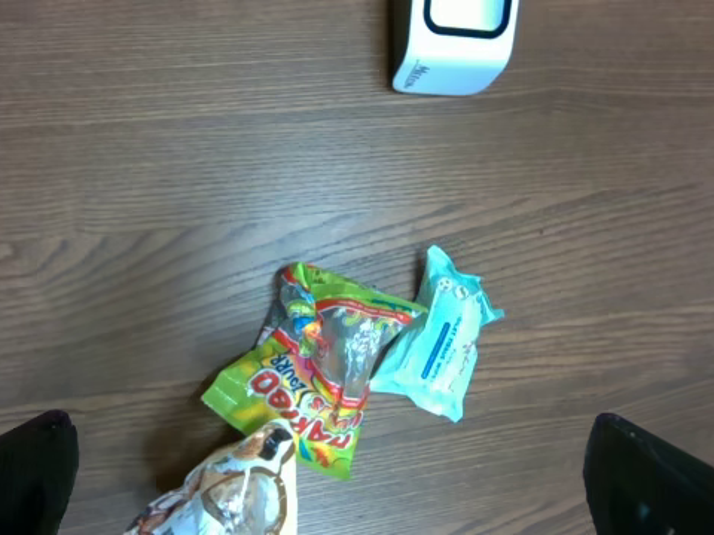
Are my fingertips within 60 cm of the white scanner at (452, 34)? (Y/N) Y
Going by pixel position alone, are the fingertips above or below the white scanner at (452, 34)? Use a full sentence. In the image, the fingertips are below the white scanner at (452, 34).
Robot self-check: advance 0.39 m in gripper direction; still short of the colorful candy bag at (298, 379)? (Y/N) N
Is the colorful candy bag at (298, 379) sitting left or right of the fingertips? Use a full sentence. Relative to my fingers, the colorful candy bag at (298, 379) is on my left.
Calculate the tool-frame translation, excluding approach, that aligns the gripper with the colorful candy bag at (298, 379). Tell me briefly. You'd move 2.1 cm to the left and 16.5 cm down.
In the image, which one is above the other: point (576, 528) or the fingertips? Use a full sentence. In the image, the fingertips are above point (576, 528).
